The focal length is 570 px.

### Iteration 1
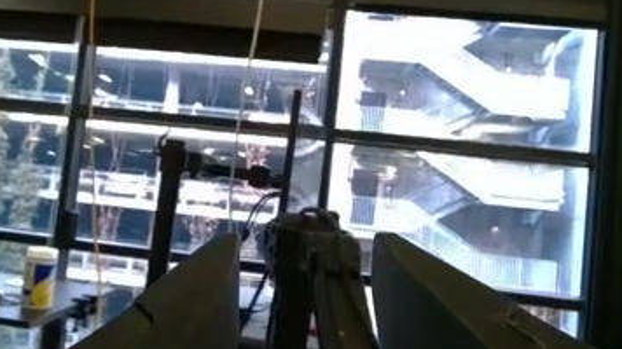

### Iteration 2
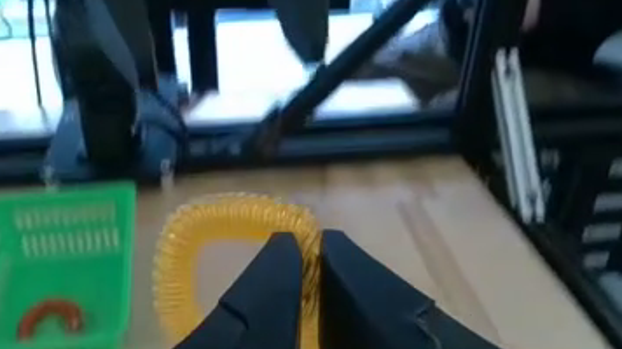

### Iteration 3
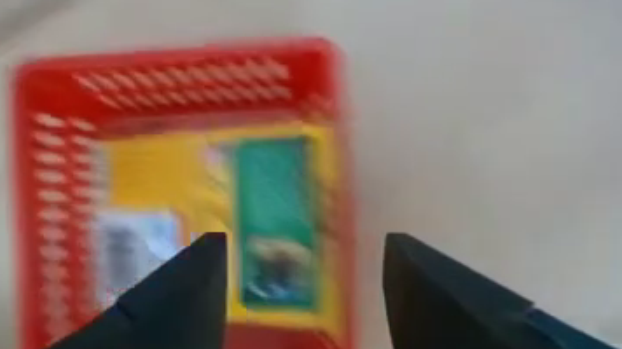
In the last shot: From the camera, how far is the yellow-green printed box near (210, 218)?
around 0.21 metres
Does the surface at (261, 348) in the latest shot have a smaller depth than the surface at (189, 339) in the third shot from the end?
nope
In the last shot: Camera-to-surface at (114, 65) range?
around 0.18 metres
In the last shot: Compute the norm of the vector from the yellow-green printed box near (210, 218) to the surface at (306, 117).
around 0.06 metres
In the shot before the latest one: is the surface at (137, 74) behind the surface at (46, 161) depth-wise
nope
